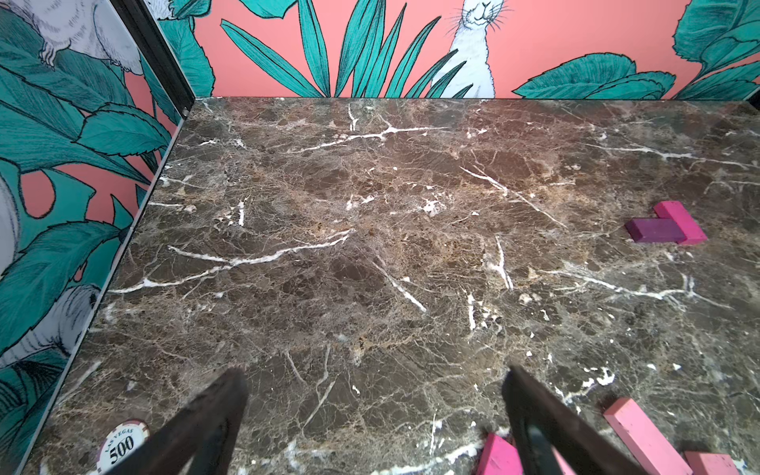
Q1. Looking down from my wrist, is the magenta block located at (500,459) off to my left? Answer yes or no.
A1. no

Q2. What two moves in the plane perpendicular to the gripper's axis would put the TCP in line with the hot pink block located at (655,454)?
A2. The sideways and vertical offset from the gripper's axis to the hot pink block located at (655,454) is 254 mm right and 189 mm down.

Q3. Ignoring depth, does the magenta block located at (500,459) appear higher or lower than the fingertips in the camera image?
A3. In the camera image, the magenta block located at (500,459) appears lower than the fingertips.

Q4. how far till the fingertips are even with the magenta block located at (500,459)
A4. The remaining forward travel before the fingers are even with the magenta block located at (500,459) is 60 mm.

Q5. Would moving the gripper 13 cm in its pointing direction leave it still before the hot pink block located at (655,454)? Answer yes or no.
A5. no

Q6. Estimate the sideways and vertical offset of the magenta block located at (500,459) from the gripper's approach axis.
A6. To line the gripper up with the magenta block located at (500,459) in its own frame, it should move 110 mm right and 184 mm down.

